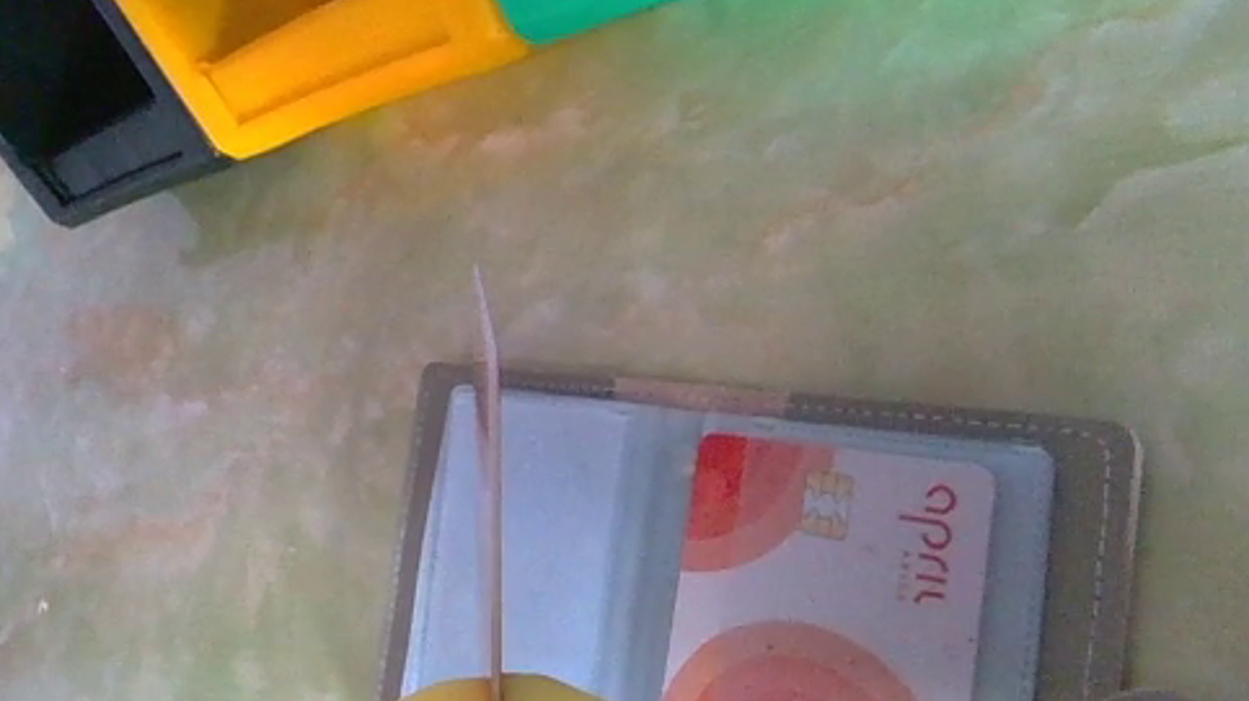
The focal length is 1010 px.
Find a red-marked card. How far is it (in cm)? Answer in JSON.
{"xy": [831, 572], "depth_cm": 17.5}
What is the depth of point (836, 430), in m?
0.18
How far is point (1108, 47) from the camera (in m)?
0.17
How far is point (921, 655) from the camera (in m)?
0.16
